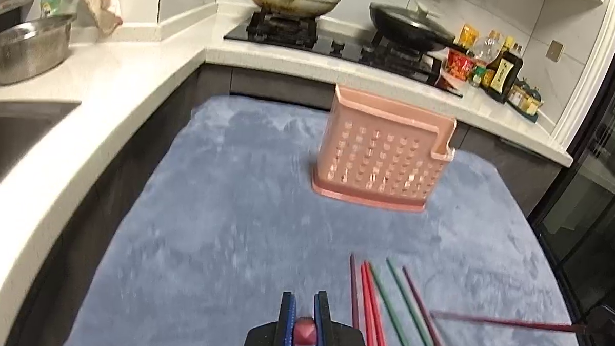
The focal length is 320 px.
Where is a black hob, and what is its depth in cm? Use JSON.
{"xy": [265, 30], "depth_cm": 86.8}
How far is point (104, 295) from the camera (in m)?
0.277
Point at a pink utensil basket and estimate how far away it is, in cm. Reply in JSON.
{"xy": [384, 152], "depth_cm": 40.6}
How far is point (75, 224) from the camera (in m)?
0.323
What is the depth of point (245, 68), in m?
0.738
